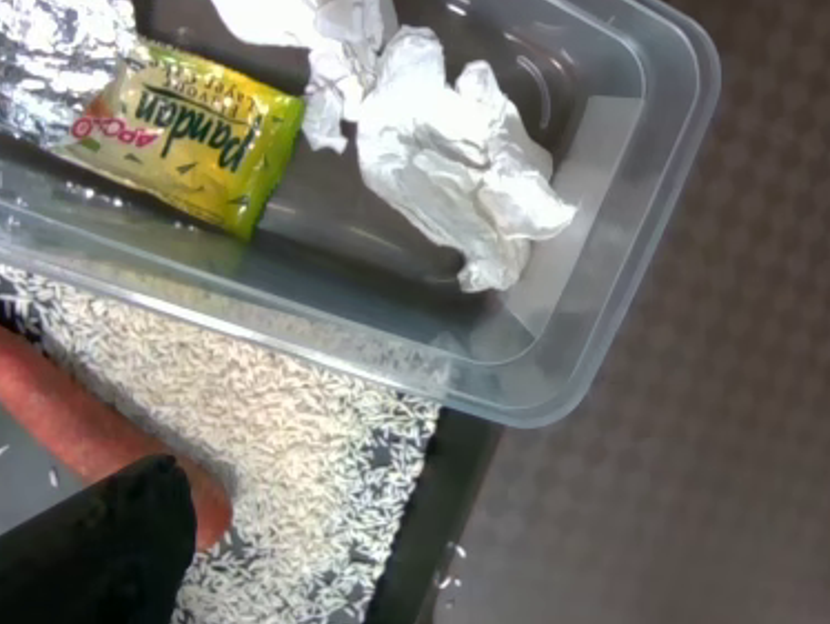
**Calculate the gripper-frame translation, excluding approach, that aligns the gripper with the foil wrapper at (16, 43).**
Left by 166 mm, then up by 24 mm

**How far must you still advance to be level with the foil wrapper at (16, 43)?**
172 mm

